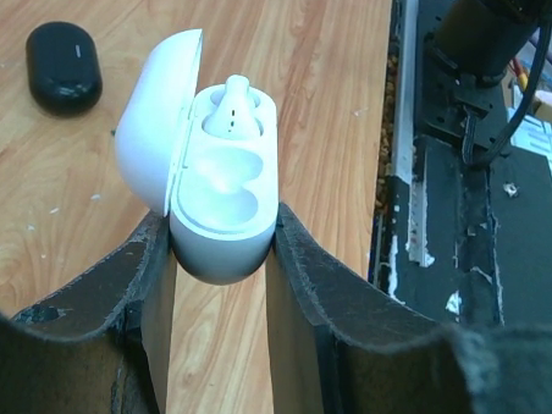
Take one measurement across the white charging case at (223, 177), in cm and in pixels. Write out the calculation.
Actual size ≈ 5.1 cm
Edge pixels: (146, 63), (269, 245)
Size in the image = sqrt((269 - 146)^2 + (245 - 63)^2) = 220 px
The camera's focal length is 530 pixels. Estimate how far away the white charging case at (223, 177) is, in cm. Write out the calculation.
Distance from the camera = focal length * actual size / size in the image = 530 * 5.1 / 220 = 12.3 cm
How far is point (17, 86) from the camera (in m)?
0.297
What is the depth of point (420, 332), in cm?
7.0
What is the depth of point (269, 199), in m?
0.119
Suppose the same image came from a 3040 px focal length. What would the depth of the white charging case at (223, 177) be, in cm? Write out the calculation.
Distance from the camera = focal length * actual size / size in the image = 3040 * 5.1 / 220 = 70.5 cm
